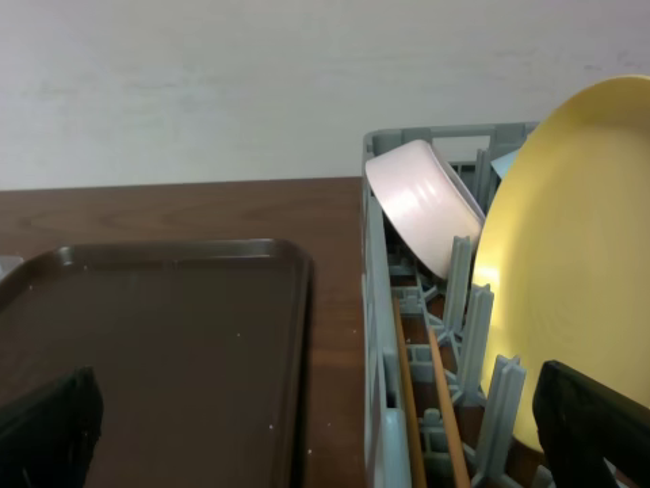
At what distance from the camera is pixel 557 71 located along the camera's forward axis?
51.7 cm

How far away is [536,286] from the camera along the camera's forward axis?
0.279 metres

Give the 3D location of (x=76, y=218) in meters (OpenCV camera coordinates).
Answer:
(-0.315, -0.032, 0.543)

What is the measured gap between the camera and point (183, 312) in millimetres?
376

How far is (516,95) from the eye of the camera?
0.533m

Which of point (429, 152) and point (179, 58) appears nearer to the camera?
point (429, 152)

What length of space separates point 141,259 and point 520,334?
35.9 centimetres

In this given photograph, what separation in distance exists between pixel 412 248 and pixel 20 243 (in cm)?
45.6

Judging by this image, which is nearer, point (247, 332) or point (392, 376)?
point (392, 376)

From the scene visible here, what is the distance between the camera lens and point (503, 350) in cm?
28.5

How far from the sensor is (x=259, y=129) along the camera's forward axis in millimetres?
572

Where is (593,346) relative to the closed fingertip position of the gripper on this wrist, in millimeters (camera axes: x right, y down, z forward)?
(139, 17, 130)

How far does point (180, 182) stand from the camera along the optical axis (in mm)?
619

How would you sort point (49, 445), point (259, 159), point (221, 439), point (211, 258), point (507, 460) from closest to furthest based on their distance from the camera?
point (49, 445) → point (507, 460) → point (221, 439) → point (211, 258) → point (259, 159)

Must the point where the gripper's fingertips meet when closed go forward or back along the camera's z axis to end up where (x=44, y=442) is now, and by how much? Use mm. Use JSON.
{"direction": "back", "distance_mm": 20}

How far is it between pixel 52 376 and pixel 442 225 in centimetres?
30.8

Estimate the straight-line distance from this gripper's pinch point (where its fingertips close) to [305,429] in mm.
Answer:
198

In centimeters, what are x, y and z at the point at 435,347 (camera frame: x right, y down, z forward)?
(7.5, 7.1, 30.3)

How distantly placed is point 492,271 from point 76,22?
549mm

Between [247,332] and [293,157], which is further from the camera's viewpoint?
[293,157]

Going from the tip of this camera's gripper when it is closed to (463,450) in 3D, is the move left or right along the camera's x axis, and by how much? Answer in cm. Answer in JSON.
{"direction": "right", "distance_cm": 7.9}

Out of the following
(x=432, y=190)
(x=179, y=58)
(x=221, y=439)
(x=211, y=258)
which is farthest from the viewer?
(x=179, y=58)

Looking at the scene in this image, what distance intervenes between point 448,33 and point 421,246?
313mm

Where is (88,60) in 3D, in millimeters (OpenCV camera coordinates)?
(-298, -232, 539)

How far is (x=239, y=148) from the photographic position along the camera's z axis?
1.924ft

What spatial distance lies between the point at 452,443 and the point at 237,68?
472 mm

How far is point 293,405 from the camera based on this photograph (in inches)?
11.24
